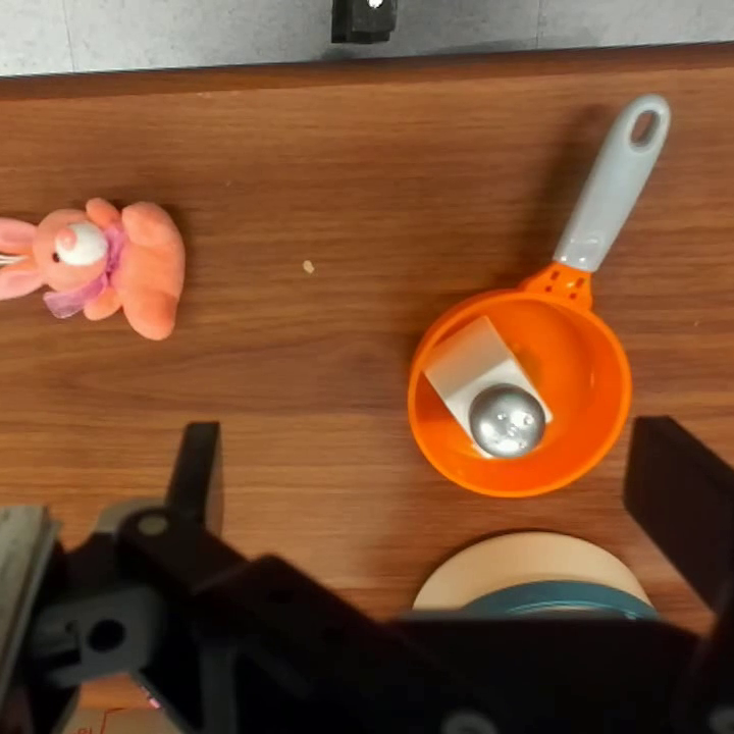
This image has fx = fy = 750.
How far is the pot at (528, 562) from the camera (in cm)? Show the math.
True size ~ 9.6 cm
Edge pixels: (433, 573), (636, 576)
Size in pixels = sqrt((636 - 433)**2 + (576 - 573)**2) = 203 px
Distance = focal length * true size / size in pixels = 750 * 9.6 / 203 = 35.5 cm
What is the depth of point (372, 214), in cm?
29.8
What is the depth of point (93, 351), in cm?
33.5
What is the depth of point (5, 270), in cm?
30.6
